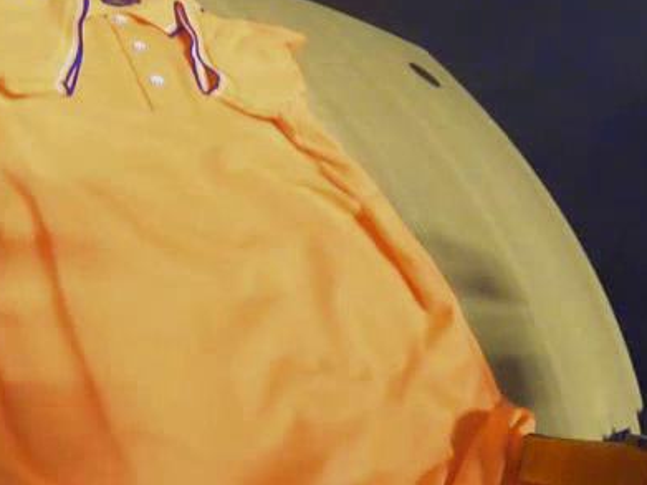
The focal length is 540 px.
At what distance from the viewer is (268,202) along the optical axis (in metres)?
0.309

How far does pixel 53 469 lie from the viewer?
0.485 feet

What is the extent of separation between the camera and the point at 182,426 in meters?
0.189

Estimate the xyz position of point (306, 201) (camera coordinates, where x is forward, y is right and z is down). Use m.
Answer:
(0.331, -0.009, -0.028)

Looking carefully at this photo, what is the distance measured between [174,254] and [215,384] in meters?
0.074

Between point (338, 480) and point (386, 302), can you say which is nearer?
point (338, 480)

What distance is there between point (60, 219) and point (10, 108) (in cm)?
9.2

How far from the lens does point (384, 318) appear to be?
1.001 ft

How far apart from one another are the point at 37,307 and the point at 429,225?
31.9 centimetres

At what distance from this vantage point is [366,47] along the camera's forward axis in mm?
694

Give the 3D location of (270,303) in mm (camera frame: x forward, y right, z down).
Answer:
(259, -26, 34)

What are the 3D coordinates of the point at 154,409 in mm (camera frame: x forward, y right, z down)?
(185, -62, 73)

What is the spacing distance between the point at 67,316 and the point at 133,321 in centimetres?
2.8

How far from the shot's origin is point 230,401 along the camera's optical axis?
21.2 cm

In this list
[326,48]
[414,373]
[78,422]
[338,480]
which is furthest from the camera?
[326,48]

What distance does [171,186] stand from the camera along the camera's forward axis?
273 millimetres

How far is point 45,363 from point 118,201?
10.5cm

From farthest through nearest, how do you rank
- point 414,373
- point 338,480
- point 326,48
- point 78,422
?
1. point 326,48
2. point 414,373
3. point 338,480
4. point 78,422

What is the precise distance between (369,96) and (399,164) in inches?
4.77

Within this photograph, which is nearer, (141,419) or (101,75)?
(141,419)

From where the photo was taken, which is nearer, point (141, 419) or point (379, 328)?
point (141, 419)

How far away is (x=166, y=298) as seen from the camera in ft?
0.734

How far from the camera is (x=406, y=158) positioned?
1.606ft
